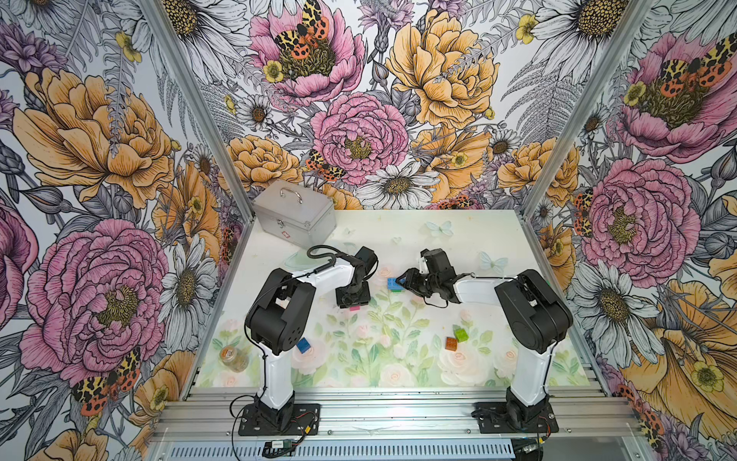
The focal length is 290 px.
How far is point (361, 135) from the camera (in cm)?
100.9
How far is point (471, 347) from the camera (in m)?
0.880
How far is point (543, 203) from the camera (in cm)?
117.1
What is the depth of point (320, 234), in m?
1.040
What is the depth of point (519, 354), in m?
0.601
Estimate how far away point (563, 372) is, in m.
0.833
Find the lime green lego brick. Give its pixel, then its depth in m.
(461, 334), 0.890 m
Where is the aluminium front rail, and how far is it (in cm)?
(180, 416), 82.8 cm
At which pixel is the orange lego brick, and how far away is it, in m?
(451, 344), 0.869 m
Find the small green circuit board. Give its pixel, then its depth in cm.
(285, 443), 71.7 cm
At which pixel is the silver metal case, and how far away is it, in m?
(293, 213), 1.028 m
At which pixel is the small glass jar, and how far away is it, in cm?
(237, 360), 80.8 cm
